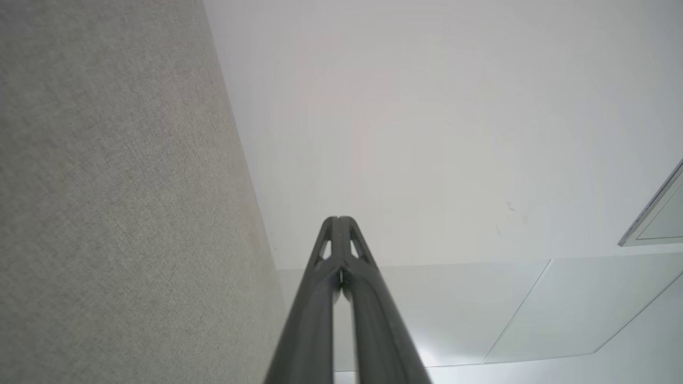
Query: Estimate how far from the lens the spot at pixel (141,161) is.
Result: About 18.8 centimeters.
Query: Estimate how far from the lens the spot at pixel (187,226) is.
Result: About 23.9 centimeters.
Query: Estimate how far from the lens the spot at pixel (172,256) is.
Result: About 21.7 centimeters.
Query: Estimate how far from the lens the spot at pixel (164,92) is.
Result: About 21.7 centimeters.
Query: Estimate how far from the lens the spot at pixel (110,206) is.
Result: About 16.0 centimeters.
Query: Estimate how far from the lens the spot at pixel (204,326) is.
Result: About 26.0 centimeters.
